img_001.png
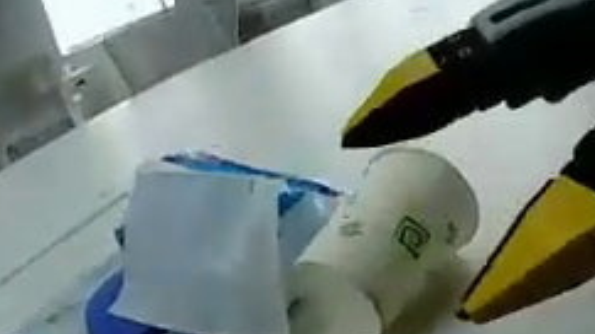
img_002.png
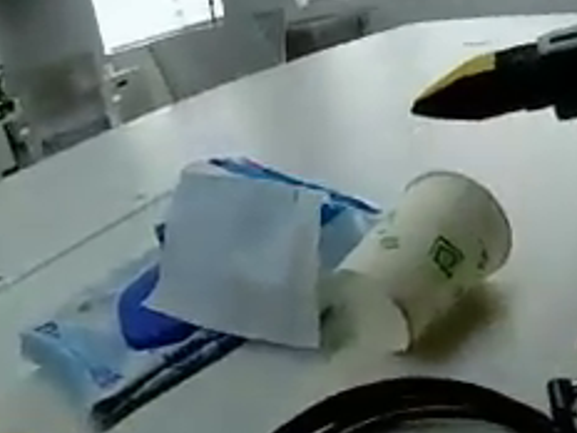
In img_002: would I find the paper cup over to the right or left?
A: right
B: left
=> A
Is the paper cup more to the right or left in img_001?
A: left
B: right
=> B
